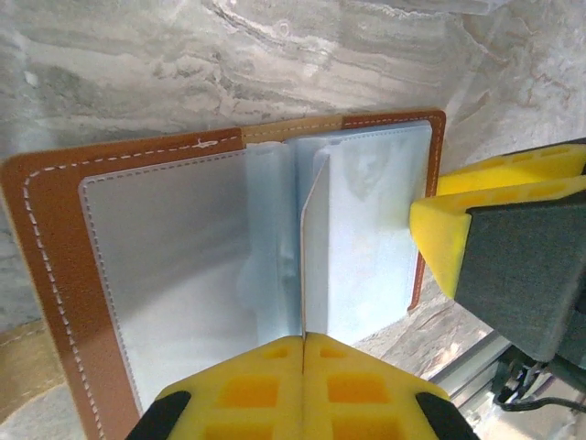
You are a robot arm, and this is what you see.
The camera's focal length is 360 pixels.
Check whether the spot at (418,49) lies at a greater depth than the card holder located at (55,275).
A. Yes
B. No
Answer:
A
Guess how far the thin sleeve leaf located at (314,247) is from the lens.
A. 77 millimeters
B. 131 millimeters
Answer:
B
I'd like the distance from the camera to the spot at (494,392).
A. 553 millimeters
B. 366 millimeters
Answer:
B
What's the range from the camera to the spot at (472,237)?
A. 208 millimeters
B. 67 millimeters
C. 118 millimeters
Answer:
C
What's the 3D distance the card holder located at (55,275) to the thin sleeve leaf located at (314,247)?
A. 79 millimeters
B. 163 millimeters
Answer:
A
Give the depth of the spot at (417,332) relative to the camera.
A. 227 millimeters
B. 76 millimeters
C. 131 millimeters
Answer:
A
